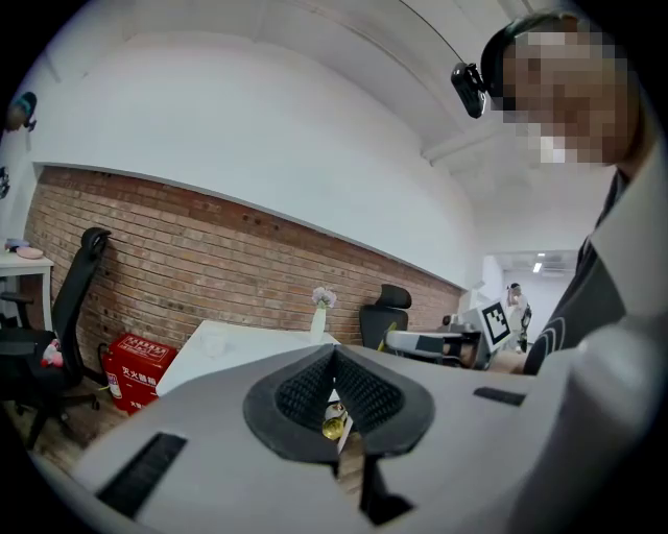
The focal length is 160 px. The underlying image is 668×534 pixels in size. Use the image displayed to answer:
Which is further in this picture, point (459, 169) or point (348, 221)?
point (459, 169)

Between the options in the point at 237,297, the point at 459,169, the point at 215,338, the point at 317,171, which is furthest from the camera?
the point at 459,169

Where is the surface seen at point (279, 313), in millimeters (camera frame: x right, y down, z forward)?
(-347, 296, 949)

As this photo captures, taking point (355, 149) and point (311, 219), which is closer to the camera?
point (311, 219)

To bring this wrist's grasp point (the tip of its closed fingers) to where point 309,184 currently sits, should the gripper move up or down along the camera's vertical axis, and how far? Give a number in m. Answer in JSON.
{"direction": "up", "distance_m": 0.559}

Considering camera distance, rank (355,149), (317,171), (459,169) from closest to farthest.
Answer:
(317,171), (355,149), (459,169)

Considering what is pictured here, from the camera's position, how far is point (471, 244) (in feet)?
7.198

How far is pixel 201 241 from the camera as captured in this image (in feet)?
2.422

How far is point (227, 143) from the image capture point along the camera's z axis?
0.650 m

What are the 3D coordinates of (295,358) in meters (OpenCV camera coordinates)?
(-0.023, 0.056, 0.087)

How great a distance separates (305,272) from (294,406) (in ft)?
3.225

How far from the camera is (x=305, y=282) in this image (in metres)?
1.031

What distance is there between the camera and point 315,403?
0.081m

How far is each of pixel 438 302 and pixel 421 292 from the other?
1.679 ft

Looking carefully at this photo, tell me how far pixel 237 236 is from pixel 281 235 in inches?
10.44

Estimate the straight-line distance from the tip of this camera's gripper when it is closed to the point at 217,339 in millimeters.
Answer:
628

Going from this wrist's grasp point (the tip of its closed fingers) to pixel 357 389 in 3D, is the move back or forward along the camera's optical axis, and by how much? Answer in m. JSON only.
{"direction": "back", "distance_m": 0.031}

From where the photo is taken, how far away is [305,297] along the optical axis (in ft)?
3.384

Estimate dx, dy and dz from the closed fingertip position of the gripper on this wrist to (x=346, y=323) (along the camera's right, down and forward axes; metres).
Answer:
(0.086, 0.390, 1.073)

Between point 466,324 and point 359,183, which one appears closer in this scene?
point 466,324

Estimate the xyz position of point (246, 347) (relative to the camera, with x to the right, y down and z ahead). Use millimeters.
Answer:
(-398, 371, 622)

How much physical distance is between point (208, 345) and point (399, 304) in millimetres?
1201

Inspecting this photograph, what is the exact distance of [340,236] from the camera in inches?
40.35

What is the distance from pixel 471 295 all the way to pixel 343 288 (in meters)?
2.408

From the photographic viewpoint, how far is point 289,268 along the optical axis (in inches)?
38.71

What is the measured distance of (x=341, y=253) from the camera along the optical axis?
3.808 ft

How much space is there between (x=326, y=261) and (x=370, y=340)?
2.169 feet
